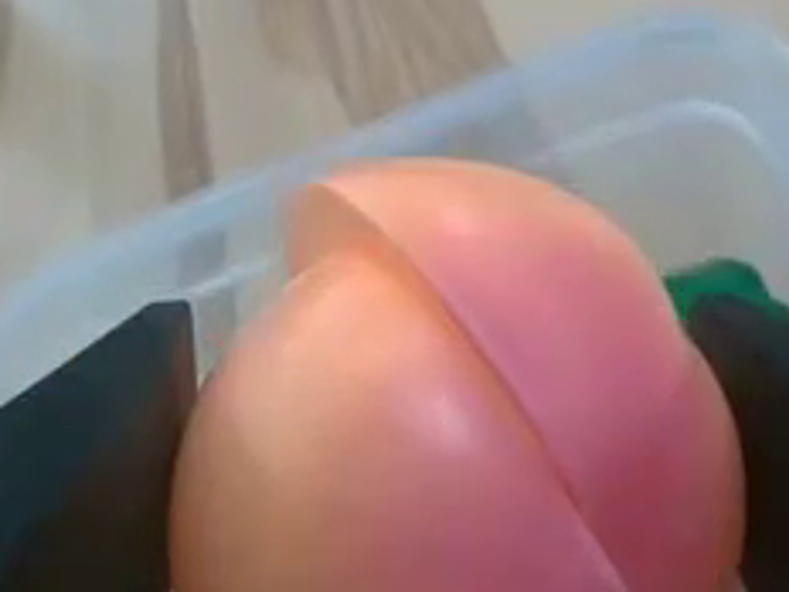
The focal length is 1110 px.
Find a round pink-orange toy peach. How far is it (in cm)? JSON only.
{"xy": [460, 447], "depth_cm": 7.5}
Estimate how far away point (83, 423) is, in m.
0.078
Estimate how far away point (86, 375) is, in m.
0.087
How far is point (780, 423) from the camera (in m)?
0.087
